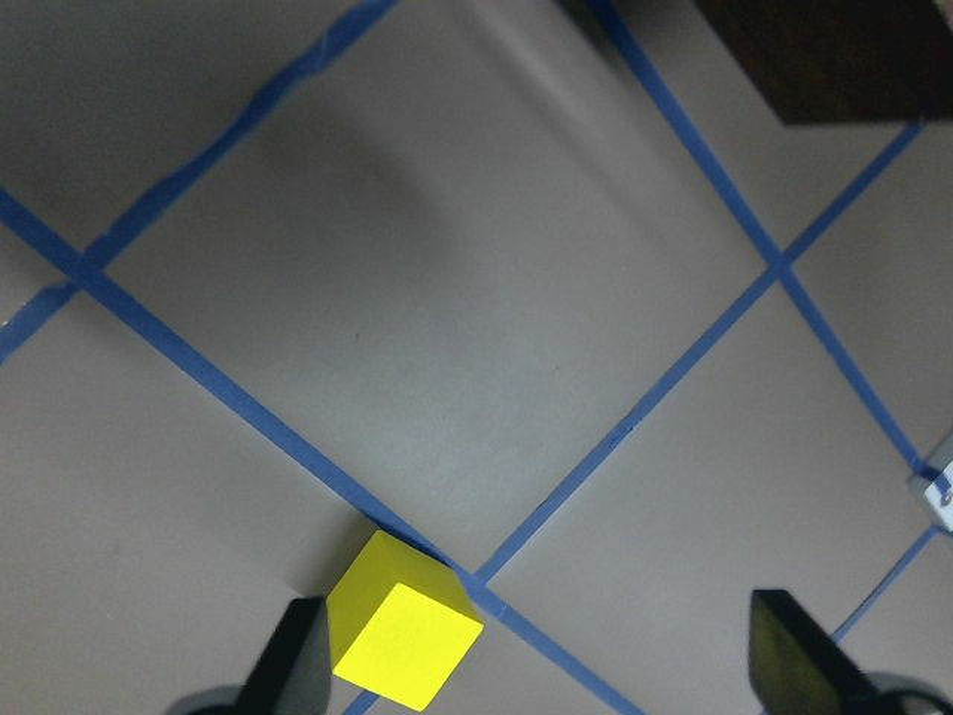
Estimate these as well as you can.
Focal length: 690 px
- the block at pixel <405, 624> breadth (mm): 68
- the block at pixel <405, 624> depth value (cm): 31.0
